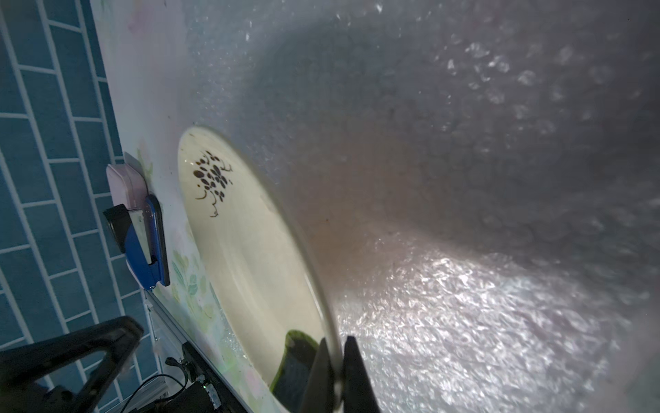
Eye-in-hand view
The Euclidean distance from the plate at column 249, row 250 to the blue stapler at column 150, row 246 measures 329 millimeters.
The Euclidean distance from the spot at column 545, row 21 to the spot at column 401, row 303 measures 134 millimeters.
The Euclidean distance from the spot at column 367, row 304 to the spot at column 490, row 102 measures 125 millimeters.
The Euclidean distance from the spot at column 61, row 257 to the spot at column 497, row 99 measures 668 millimeters.
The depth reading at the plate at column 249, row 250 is 146 millimeters.
